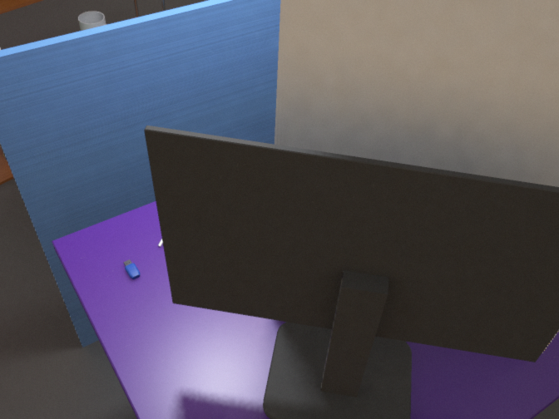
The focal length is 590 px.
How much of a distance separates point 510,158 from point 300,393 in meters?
0.46

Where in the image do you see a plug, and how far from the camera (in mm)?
(131, 269), 1025 mm

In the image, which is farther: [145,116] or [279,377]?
[145,116]

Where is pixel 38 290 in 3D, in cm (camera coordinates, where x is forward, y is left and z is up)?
(179.0, 72.0, -24.3)

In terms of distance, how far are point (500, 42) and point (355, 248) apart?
0.27m

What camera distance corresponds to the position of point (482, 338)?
0.76 metres

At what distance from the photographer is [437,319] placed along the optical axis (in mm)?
746

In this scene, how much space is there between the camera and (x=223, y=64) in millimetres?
1278

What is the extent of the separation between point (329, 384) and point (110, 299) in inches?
15.56

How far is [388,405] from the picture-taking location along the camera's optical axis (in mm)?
871

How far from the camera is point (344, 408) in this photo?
0.87 meters

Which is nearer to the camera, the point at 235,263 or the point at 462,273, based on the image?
the point at 462,273

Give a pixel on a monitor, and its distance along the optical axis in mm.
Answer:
[372,243], 661 mm

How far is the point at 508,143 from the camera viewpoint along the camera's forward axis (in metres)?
0.66

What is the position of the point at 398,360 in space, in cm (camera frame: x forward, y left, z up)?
(92.3, -18.8, -24.0)

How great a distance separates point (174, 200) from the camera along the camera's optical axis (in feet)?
2.19

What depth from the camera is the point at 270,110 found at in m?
1.45

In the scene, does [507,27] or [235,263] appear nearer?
[507,27]

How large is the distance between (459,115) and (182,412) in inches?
22.52
